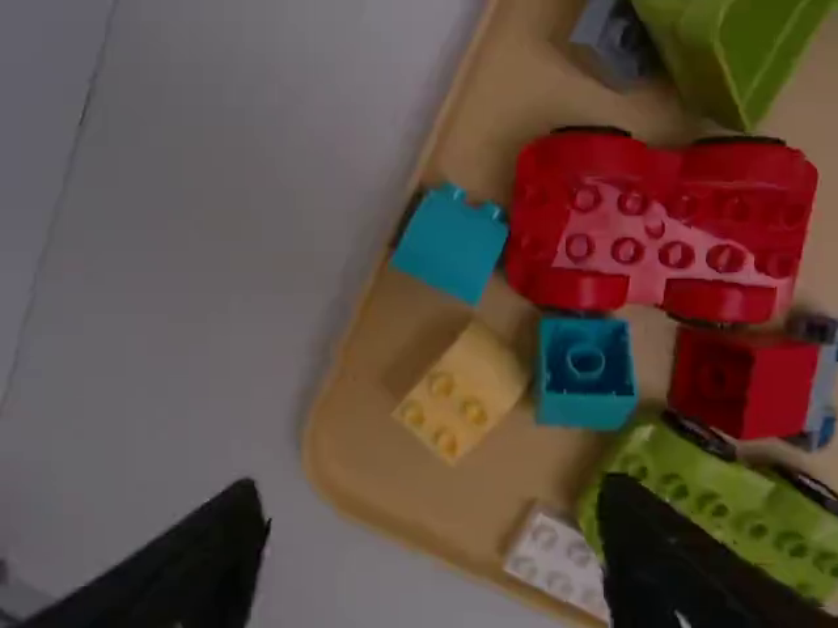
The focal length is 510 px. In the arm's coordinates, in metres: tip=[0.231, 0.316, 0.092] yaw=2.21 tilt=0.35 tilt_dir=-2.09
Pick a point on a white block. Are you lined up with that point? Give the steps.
White block: at (557, 564)
Spot straight below the gripper: (470, 373)
Error right in the image ≈ 0.036 m
Error up in the image ≈ -0.086 m
Image right, in the arm's axes = (cos(yaw), sin(yaw)) = (cos(2.21), sin(2.21)) = (-0.597, 0.803)
Image up, in the arm's axes = (-sin(yaw), cos(yaw)) = (-0.803, -0.597)
Move = error right × image right + error up × image up = 0.036 × (-0.597, 0.803) + (-0.086) × (-0.803, -0.597) = (0.048, 0.080) m
New position = tip + move = (0.231, 0.316) + (0.048, 0.080) = (0.279, 0.396) m
Distance to move = √(0.048² + 0.080²) = 0.093 m
Lined up (within 0.02 m)? 0.093 ≥ 0.02, so no
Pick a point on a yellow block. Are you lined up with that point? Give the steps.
Yellow block: at (461, 394)
Spot straight below the gripper: (470, 373)
Error right in the image ≈ -0.004 m
Error up in the image ≈ -0.008 m
Image right, in the arm's axes = (cos(yaw), sin(yaw)) = (cos(2.21), sin(2.21)) = (-0.597, 0.803)
Image up, in the arm's axes = (-sin(yaw), cos(yaw)) = (-0.803, -0.597)
Move = error right × image right + error up × image up = -0.004 × (-0.597, 0.803) + (-0.008) × (-0.803, -0.597) = (0.009, 0.002) m
New position = tip + move = (0.231, 0.316) + (0.009, 0.002) = (0.240, 0.318) m
Distance to move = √(0.009² + 0.002²) = 0.009 m
Lined up (within 0.02 m)? 0.009 < 0.02, so yes
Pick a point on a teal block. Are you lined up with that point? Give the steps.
Teal block: at (585, 373)
Spot straight below the gripper: (470, 373)
Error right in the image ≈ 0.041 m
Error up in the image ≈ 0.002 m
Image right, in the arm's axes = (cos(yaw), sin(yaw)) = (cos(2.21), sin(2.21)) = (-0.597, 0.803)
Image up, in the arm's axes = (-sin(yaw), cos(yaw)) = (-0.803, -0.597)
Move = error right × image right + error up × image up = 0.041 × (-0.597, 0.803) + 0.002 × (-0.803, -0.597) = (-0.026, 0.032) m
New position = tip + move = (0.231, 0.316) + (-0.026, 0.032) = (0.205, 0.348) m
Distance to move = √((-0.026)² + 0.032²) = 0.041 m
Lined up (within 0.02 m)? 0.041 ≥ 0.02, so no
